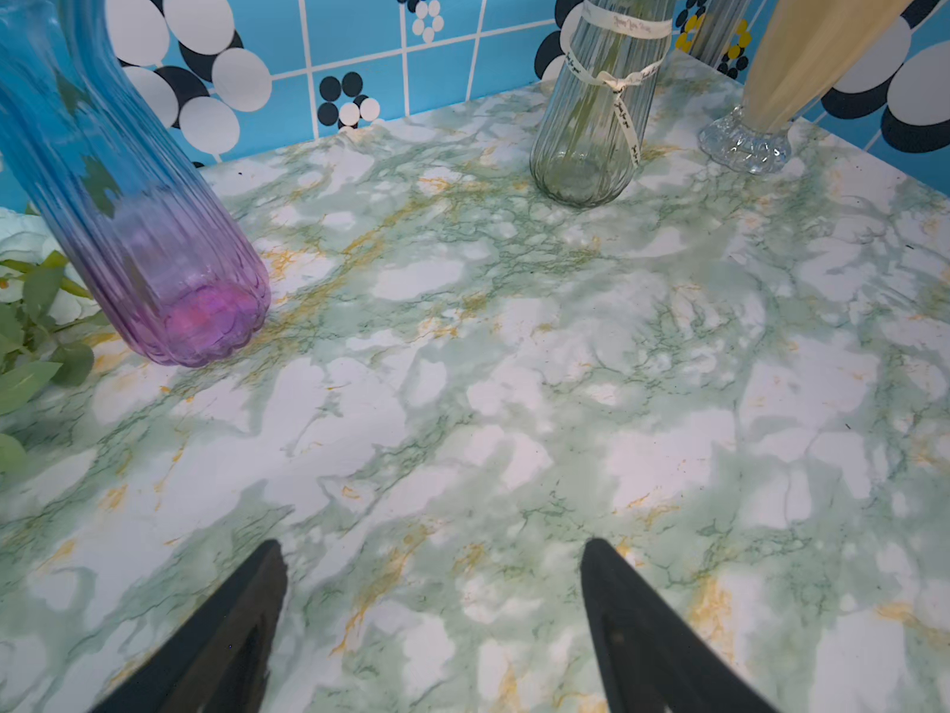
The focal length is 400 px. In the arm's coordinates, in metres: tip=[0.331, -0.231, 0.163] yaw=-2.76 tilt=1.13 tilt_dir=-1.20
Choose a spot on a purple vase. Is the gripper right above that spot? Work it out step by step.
Purple vase: at (167, 263)
Going straight down, the gripper lands at: (422, 619)
Gap right in the image: about -0.158 m
Gap up in the image: about 0.167 m
Image right, in the arm's axes = (cos(yaw), sin(yaw)) = (cos(-2.76), sin(-2.76)) = (-0.928, -0.372)
Image up, in the arm's axes = (-sin(yaw), cos(yaw)) = (0.372, -0.928)
Move = gap right * image right + gap up * image up = -0.158 * (-0.928, -0.372) + 0.167 * (0.372, -0.928) = (0.209, -0.096) m
Goal = tip + move = (0.331, -0.231) + (0.209, -0.096) = (0.540, -0.327) m
Length of the move = sqrt(0.209^2 + (-0.096)^2) = 0.230 m
Lined up (within 0.02 m)? 0.230 >= 0.02, so no
